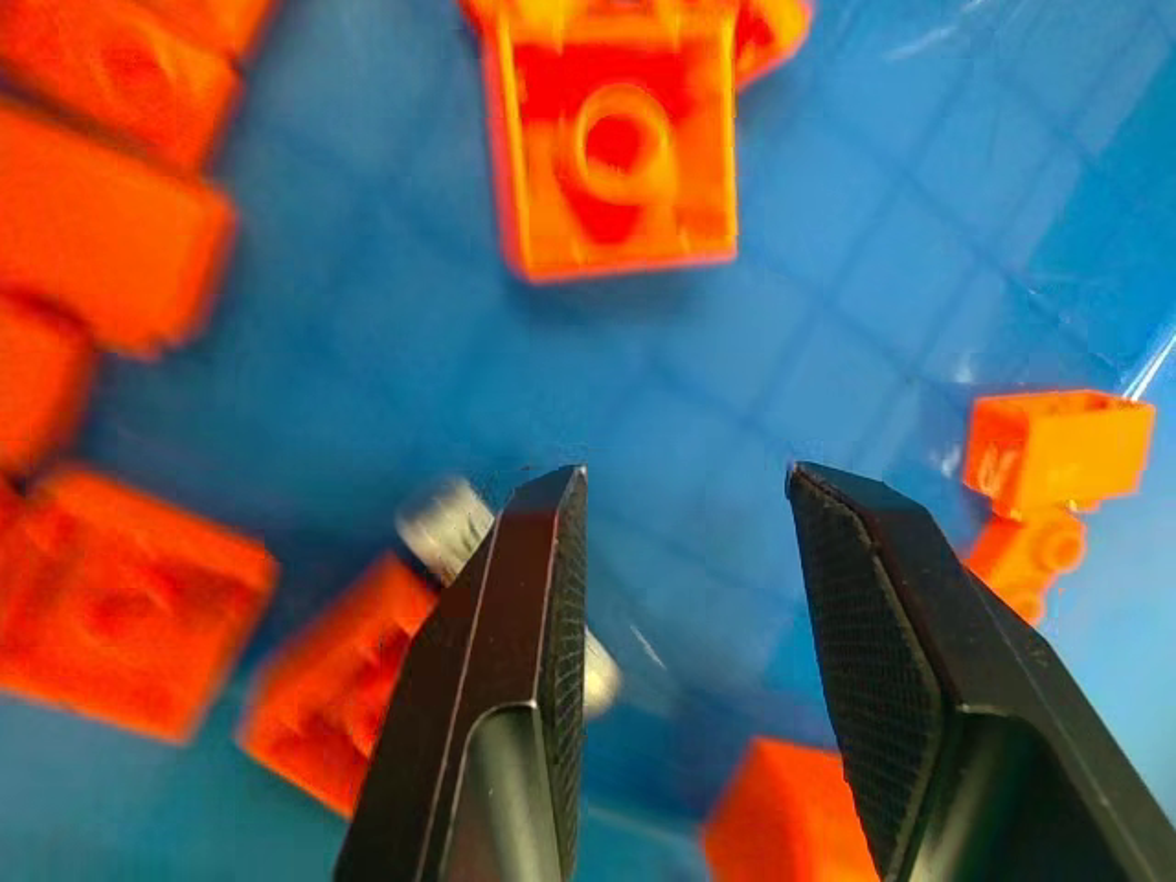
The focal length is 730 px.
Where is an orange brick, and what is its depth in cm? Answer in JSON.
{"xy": [113, 239], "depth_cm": 8.6}
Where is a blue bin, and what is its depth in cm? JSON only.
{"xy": [958, 179], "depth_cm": 13.7}
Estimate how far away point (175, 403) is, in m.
0.103
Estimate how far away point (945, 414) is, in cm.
15.2
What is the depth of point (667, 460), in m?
0.135
